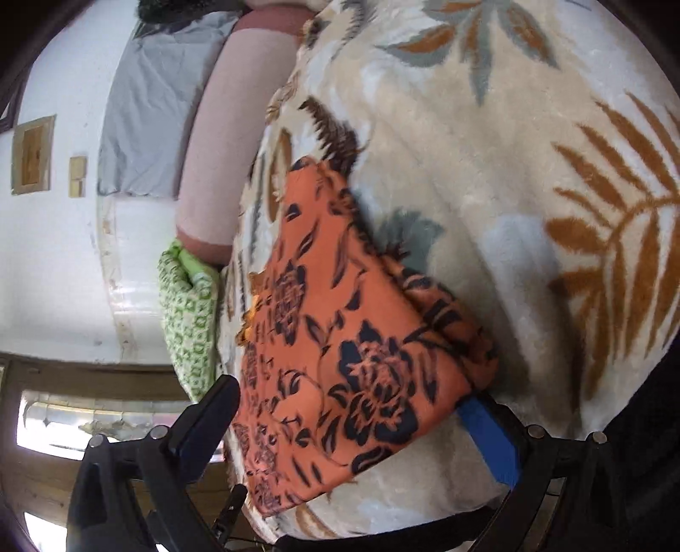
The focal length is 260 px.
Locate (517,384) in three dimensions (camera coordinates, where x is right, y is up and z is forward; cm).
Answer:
(8.0, -4.0, 9.6)

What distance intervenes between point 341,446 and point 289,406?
0.090 metres

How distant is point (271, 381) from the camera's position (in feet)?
0.909

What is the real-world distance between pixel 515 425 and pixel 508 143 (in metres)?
0.124

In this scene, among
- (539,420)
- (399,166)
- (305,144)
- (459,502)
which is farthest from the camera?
(305,144)

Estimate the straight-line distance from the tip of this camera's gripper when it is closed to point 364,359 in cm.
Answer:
2.3

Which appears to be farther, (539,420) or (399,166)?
(399,166)

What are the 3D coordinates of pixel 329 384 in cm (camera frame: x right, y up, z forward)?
(-1.0, -6.2, 18.0)

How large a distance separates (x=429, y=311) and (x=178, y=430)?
12.0 cm

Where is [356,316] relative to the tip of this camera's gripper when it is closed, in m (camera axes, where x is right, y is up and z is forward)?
(0.007, 0.026, 0.028)

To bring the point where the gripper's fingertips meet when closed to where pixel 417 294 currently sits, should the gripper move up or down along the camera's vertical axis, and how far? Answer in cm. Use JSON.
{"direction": "up", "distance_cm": 3.9}

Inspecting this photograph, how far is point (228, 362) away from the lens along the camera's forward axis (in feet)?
2.089

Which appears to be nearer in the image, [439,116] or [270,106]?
[439,116]

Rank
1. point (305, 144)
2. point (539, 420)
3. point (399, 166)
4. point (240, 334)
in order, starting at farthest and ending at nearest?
point (240, 334) → point (305, 144) → point (399, 166) → point (539, 420)

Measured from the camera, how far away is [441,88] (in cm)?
11.8

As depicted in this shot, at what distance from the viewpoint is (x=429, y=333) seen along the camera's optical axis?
0.375ft

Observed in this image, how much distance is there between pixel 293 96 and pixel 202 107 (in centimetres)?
39.7

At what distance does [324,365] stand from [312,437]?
0.068 metres

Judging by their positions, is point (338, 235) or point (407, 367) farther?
point (338, 235)

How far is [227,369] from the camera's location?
0.650 m

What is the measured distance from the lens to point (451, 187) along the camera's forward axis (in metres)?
0.125

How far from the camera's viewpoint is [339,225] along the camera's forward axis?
17.7 centimetres

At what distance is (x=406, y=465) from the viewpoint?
0.150 meters

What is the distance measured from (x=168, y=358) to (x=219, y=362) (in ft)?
2.725

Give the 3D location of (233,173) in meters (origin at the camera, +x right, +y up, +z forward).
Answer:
(-0.302, 0.345, 0.615)

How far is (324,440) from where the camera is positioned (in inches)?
7.08

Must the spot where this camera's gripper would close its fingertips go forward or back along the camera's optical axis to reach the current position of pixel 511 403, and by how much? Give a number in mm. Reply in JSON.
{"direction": "back", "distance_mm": 32}
